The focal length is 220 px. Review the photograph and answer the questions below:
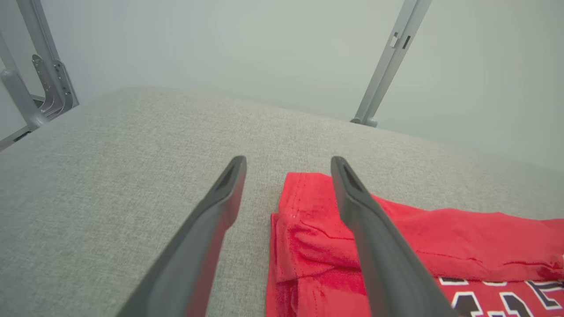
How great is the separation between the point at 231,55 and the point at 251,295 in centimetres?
61.6

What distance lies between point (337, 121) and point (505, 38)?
0.587 m

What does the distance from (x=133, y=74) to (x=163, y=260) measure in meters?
0.802

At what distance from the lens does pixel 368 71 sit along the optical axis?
627 mm

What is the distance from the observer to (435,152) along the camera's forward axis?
1.188 ft

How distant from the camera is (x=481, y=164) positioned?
0.366 meters

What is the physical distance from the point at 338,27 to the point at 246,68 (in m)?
0.278

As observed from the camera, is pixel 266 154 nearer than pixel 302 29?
Yes

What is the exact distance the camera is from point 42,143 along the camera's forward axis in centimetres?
23.3

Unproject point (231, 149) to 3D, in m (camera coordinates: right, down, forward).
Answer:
(-0.061, -0.004, 0.264)

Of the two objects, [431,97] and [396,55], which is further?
[431,97]

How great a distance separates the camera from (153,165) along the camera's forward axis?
8.86 inches

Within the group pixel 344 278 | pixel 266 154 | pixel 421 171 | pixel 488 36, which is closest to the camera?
pixel 344 278

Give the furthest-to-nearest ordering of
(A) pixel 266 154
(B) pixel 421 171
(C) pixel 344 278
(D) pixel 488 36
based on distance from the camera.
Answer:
1. (D) pixel 488 36
2. (B) pixel 421 171
3. (A) pixel 266 154
4. (C) pixel 344 278

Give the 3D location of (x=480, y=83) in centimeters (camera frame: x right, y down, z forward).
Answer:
(59.9, -20.7, 63.0)

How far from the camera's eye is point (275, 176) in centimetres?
23.9

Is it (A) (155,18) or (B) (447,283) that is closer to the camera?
(B) (447,283)

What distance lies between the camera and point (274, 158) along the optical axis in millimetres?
263

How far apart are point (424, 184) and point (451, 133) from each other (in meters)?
0.626

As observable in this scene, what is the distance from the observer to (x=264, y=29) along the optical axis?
1.886ft

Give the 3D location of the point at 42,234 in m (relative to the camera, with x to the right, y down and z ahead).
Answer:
(-0.184, 0.064, 0.155)

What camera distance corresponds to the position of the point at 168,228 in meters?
0.176

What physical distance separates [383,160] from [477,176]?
0.161 metres
